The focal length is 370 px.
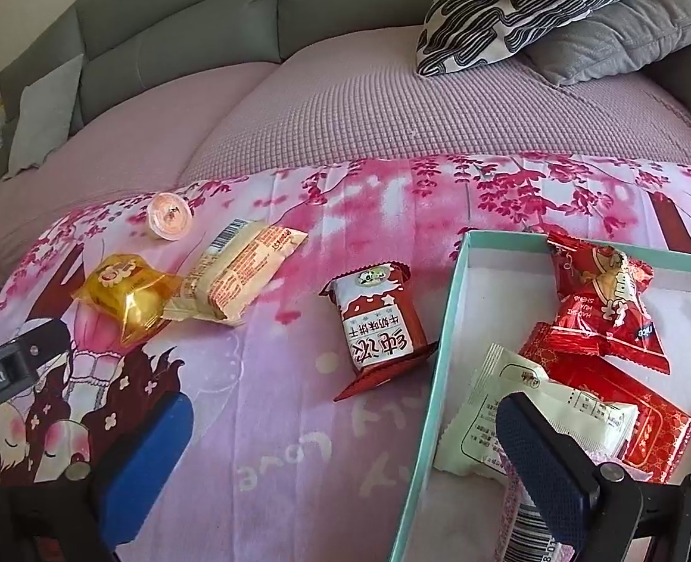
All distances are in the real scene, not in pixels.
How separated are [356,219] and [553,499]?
23.6 cm

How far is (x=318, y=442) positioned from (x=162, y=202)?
258 mm

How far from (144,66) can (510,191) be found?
1.03 m

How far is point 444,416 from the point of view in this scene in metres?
0.17

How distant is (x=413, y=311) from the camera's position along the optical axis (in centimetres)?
19.3

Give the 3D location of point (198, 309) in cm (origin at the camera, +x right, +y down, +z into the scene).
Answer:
(-9.4, 1.8, 22.2)

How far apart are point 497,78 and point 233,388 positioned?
42.6 cm

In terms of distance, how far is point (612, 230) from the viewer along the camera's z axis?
0.21 m

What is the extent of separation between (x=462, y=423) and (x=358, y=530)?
71mm

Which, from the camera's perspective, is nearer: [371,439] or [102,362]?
[371,439]

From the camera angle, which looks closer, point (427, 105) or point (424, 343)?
point (424, 343)

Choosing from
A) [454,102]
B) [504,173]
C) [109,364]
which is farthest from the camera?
[454,102]

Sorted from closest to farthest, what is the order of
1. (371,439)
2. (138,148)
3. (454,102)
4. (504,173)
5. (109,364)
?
(371,439) → (109,364) → (504,173) → (454,102) → (138,148)

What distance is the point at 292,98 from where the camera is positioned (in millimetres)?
452

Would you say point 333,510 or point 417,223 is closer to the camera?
point 333,510

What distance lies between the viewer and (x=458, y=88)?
369mm

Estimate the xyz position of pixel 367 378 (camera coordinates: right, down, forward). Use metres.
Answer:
(0.011, 0.048, 0.175)

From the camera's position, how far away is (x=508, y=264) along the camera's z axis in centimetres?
21.3

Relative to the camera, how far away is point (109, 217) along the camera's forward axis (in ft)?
1.25

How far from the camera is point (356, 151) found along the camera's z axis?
0.36 m

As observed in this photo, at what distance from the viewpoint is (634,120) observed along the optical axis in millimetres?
290

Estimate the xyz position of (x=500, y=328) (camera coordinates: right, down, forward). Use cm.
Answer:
(8.8, 2.7, 19.4)

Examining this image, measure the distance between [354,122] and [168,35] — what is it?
806 millimetres
